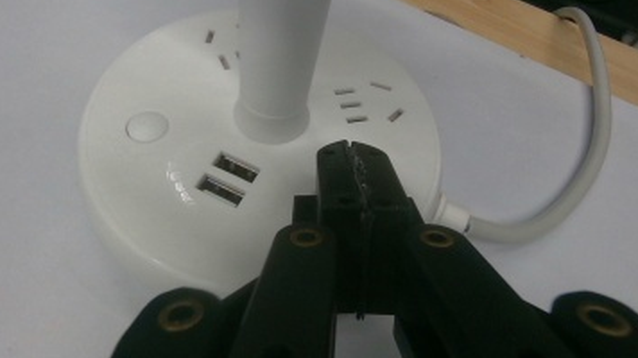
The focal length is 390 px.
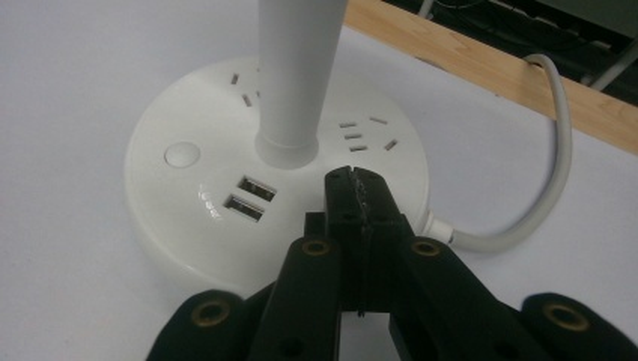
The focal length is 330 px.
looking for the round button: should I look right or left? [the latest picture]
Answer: left
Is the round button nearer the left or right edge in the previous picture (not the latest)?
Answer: left
